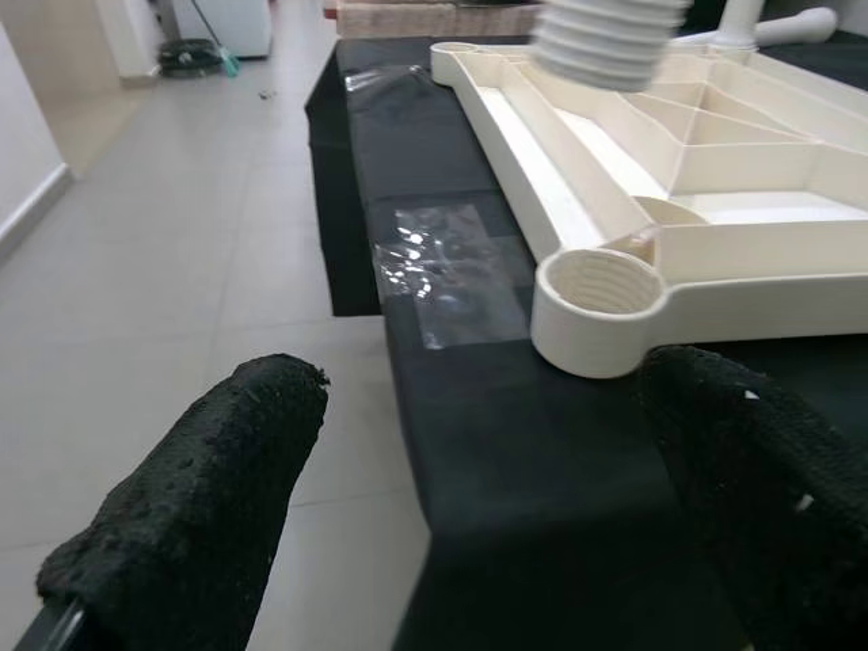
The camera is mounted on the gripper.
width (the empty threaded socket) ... 51 millimeters.
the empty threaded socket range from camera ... 259 millimeters.
